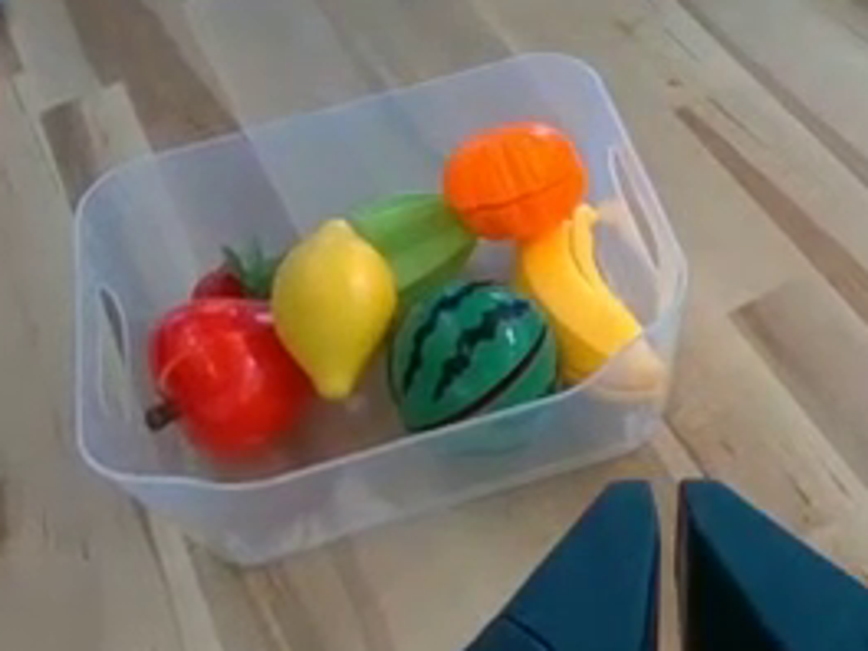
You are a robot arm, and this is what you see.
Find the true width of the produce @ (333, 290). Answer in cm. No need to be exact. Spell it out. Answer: five centimetres
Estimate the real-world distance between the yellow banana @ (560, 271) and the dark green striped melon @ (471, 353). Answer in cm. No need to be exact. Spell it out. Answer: five centimetres
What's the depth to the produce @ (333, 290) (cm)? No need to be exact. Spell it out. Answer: thirty-seven centimetres
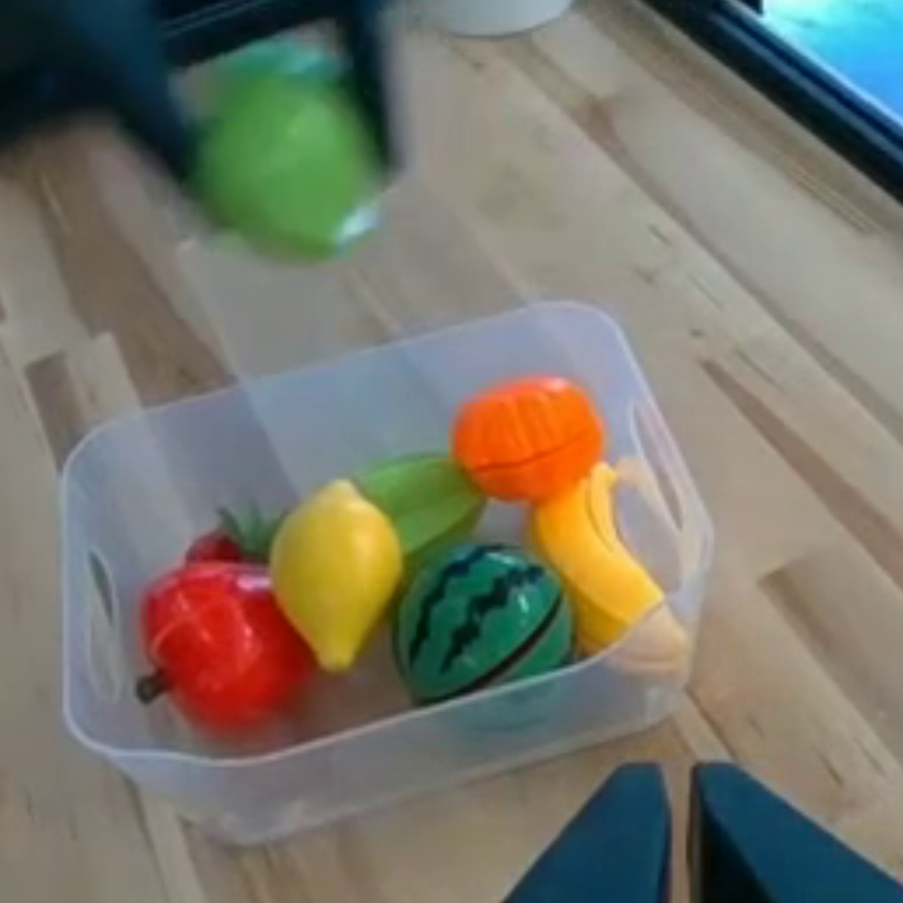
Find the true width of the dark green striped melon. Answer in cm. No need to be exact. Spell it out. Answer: five centimetres
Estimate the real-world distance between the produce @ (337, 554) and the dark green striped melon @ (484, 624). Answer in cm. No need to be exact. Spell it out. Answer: five centimetres
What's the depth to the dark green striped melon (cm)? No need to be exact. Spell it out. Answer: thirty-seven centimetres
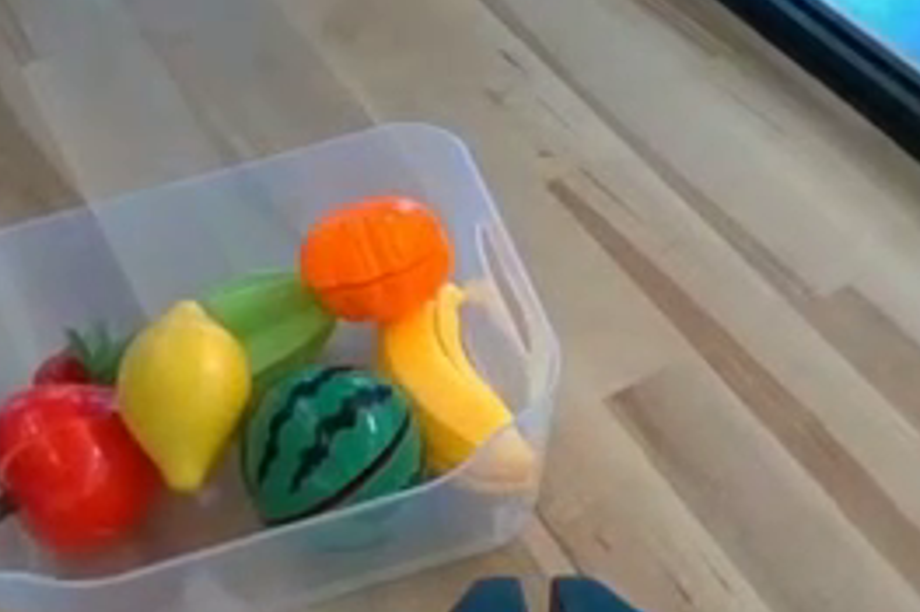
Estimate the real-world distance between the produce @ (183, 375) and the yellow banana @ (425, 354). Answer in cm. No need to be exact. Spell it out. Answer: eight centimetres
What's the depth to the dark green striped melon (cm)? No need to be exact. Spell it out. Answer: thirty-six centimetres
